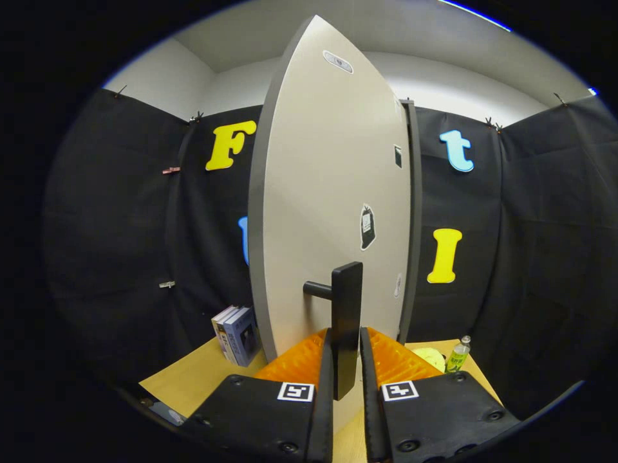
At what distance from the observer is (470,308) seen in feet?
2.533

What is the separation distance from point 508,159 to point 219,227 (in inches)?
58.35

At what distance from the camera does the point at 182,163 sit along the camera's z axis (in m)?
0.959

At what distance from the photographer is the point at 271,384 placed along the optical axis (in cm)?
6.3

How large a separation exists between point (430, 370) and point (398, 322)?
14.15 inches

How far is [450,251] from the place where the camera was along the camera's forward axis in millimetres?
788

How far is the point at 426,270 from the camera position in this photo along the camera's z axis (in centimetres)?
81.9

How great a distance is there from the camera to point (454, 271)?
788mm

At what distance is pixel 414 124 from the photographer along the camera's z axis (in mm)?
351

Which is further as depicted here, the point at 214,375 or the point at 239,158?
the point at 239,158

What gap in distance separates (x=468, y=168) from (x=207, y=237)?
129.0 centimetres

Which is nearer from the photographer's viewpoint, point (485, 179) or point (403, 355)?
point (403, 355)

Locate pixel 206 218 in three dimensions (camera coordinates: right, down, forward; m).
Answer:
(-0.505, -0.073, 0.947)

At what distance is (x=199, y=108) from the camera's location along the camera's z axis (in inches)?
38.55

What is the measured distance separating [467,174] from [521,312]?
0.796m

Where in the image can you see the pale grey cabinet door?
(331, 193)

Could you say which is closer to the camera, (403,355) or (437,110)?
(403,355)

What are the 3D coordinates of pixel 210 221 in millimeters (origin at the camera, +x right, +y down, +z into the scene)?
(-483, -58, 949)
